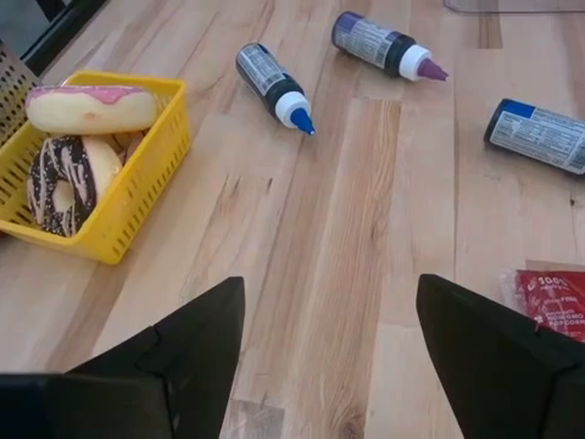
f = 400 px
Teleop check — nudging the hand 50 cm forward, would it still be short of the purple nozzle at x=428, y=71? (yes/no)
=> no
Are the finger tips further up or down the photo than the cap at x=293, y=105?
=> down
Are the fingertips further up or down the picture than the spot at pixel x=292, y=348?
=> up
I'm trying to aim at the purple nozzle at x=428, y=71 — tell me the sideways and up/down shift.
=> right: 9.9 cm / up: 6.3 cm
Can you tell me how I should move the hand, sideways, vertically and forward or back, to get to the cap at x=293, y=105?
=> left: 1.7 cm / up: 3.6 cm / forward: 23.9 cm
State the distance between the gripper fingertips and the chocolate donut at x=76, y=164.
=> 22.8 cm
